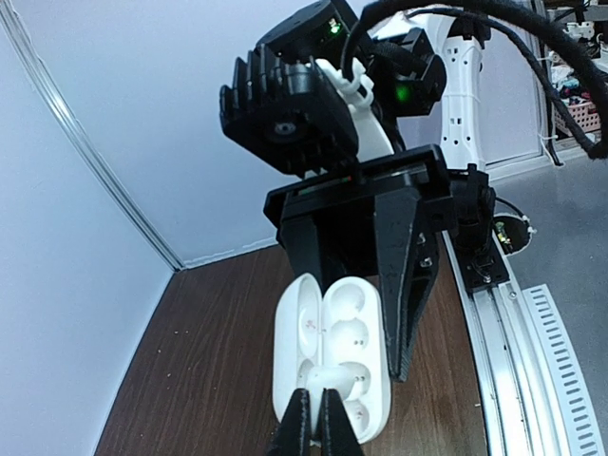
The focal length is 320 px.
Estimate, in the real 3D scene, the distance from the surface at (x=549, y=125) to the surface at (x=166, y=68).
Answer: 79.3 centimetres.
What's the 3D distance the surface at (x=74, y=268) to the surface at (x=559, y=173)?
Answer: 105.6 centimetres.
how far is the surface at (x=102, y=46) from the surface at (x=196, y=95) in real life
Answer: 26.7 centimetres.
